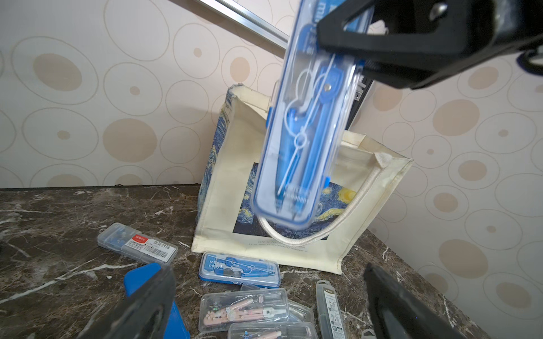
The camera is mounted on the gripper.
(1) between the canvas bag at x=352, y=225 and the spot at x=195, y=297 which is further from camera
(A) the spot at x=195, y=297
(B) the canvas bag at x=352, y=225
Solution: (B)
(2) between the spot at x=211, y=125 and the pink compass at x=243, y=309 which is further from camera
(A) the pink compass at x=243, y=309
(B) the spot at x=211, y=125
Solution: (B)
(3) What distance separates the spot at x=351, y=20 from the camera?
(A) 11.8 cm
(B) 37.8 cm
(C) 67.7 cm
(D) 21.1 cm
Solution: (A)
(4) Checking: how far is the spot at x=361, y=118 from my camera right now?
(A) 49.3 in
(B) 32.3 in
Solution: (B)
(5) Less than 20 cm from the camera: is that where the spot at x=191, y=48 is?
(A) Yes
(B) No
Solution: (B)
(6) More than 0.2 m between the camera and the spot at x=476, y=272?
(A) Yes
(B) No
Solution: (A)
